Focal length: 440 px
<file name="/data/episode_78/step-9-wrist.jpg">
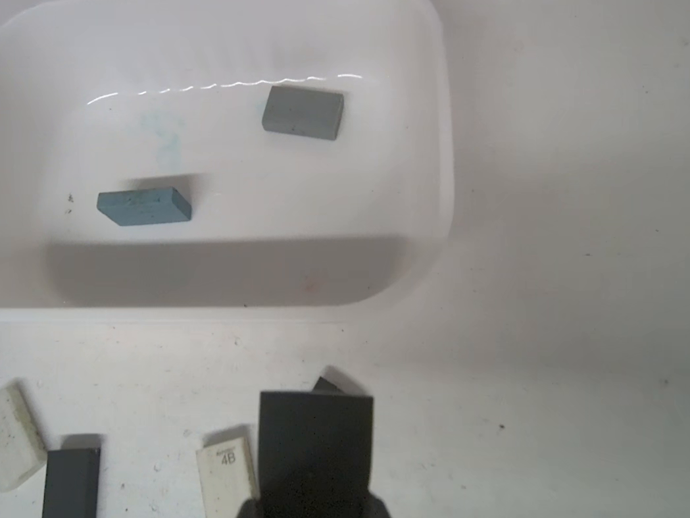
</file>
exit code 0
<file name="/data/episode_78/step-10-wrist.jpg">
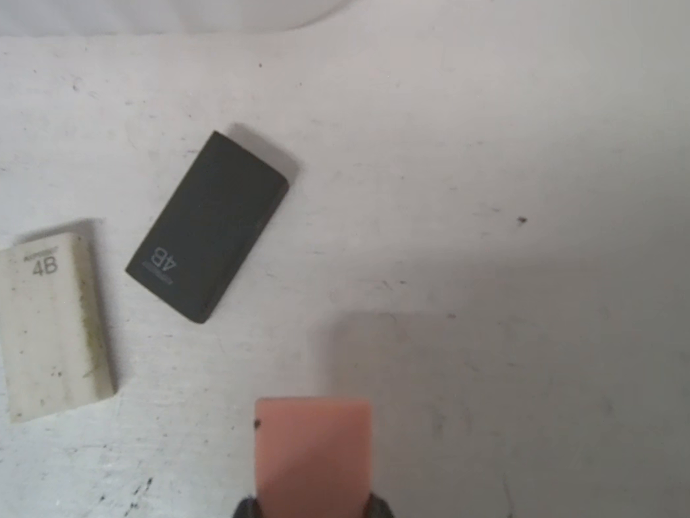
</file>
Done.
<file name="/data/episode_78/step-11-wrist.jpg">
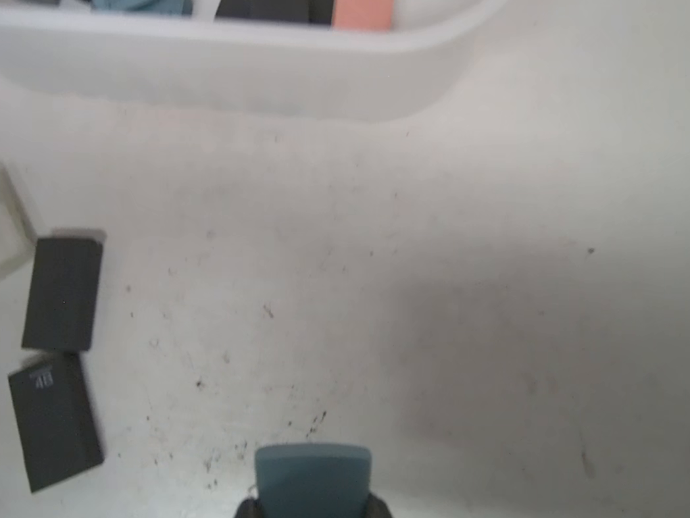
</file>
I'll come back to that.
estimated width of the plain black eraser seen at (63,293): 2.7 cm.
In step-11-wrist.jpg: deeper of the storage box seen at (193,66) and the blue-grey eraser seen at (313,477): The storage box.
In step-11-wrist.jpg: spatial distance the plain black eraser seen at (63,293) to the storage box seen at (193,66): 10.0 cm.
